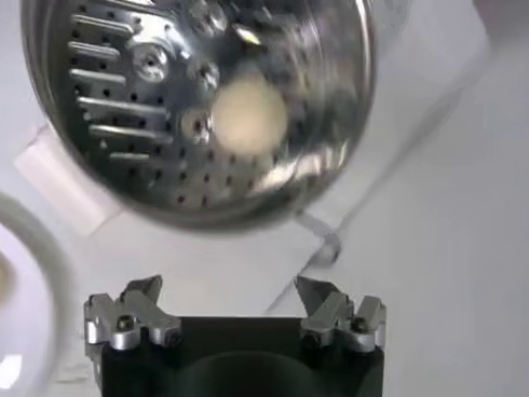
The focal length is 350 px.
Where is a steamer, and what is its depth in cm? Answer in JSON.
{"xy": [134, 119], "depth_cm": 33.2}
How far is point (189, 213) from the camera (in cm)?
31.8
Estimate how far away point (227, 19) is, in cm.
35.4
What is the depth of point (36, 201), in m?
0.439
